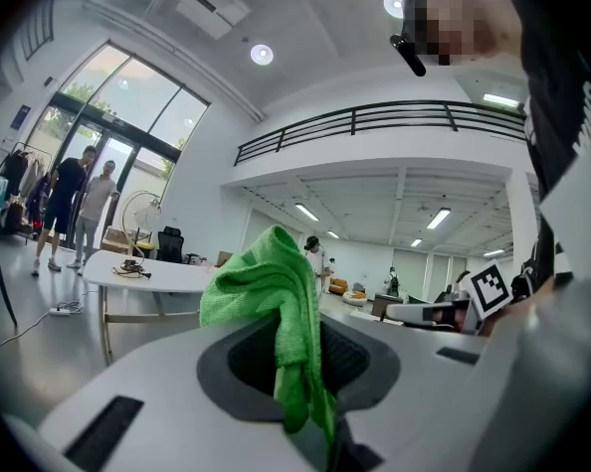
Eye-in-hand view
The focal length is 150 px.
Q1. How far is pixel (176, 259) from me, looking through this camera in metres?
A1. 2.32 m

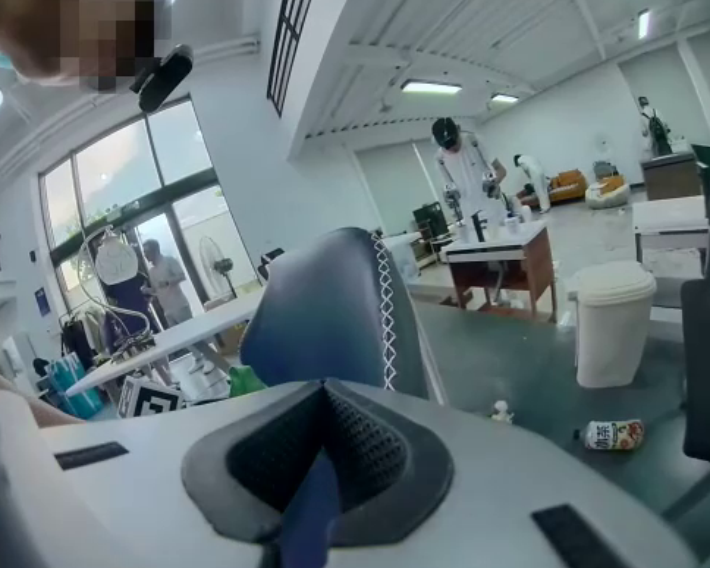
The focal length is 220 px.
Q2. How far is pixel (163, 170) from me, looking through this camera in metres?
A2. 2.59 m

